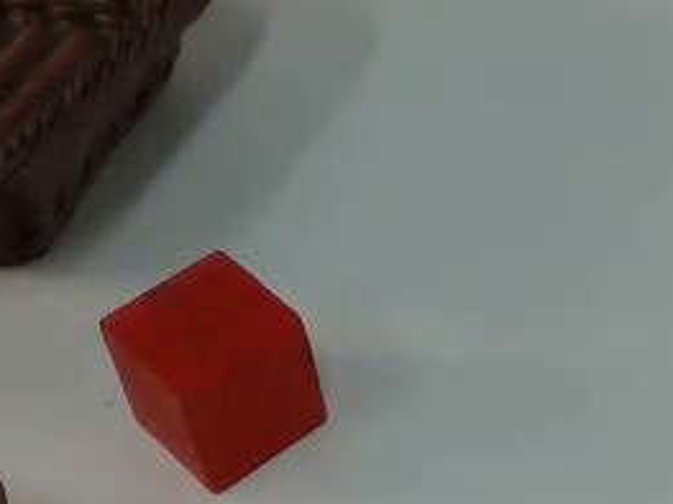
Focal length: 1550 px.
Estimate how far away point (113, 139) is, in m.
0.610
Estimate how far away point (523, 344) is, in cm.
54.5
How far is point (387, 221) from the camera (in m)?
0.593
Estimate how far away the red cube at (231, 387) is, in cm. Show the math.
Actual span ≈ 6.6 cm
Endpoints: (162, 284), (276, 454)
Span in the image = √((276 − 162)² + (454 − 284)²) = 205 px
Depth = focal length × actual span ÷ span in the image = 1550 × 6.6 ÷ 205 = 49.9 cm
